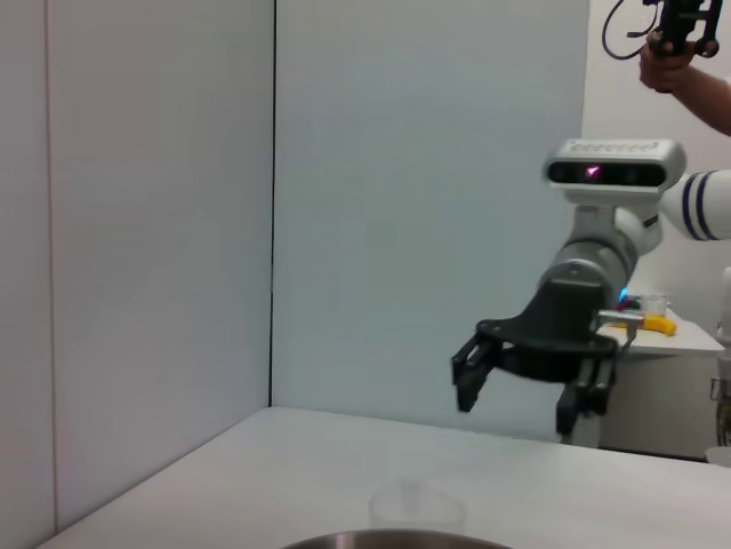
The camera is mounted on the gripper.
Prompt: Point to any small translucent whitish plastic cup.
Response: (416, 504)

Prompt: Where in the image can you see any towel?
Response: I can't tell, because I don't see any towel.

